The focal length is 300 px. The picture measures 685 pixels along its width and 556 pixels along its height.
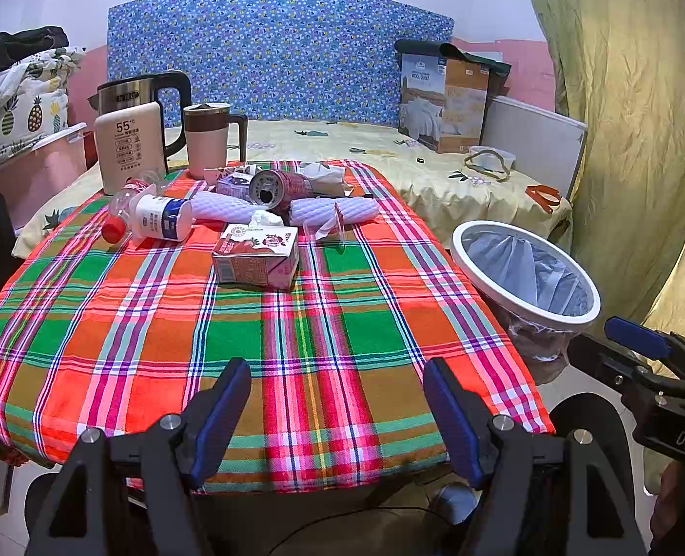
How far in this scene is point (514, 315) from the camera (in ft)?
0.93

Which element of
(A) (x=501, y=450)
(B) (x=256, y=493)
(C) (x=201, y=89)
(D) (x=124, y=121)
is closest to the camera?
(A) (x=501, y=450)

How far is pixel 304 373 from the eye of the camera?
193 millimetres

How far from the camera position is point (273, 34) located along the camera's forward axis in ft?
3.69

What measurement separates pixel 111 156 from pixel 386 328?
0.53 m

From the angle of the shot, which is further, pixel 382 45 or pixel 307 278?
pixel 382 45

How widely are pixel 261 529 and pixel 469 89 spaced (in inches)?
69.66

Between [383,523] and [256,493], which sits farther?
[383,523]

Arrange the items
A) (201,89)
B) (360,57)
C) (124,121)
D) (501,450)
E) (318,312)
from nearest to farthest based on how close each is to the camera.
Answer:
(501,450) < (318,312) < (124,121) < (201,89) < (360,57)

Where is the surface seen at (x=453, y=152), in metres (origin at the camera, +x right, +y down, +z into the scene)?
(0.566, -0.642, 1.368)

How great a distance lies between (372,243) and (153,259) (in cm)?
24.7

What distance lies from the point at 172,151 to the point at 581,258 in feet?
4.43

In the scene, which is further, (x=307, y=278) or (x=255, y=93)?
(x=255, y=93)

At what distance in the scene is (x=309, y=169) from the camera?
444mm

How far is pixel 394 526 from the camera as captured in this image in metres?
0.46

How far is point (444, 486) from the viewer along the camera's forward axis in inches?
20.82

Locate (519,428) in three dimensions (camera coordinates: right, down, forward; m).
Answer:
(0.051, 0.042, 0.067)

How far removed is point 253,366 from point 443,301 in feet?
0.59

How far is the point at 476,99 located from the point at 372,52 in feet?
2.01

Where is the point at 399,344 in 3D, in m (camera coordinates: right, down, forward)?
(0.044, 0.051, 0.225)

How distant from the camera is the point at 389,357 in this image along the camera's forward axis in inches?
8.42

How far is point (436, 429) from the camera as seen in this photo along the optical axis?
0.17 metres

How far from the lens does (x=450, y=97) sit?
45.71 inches
